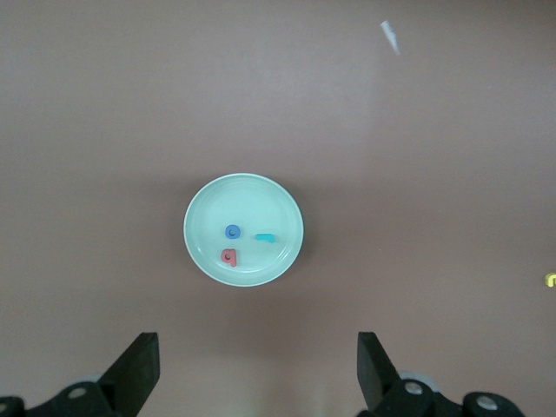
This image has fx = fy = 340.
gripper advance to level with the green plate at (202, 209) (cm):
40.5
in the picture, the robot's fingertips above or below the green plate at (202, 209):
below
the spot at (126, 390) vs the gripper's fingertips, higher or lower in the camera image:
lower
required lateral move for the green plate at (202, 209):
left
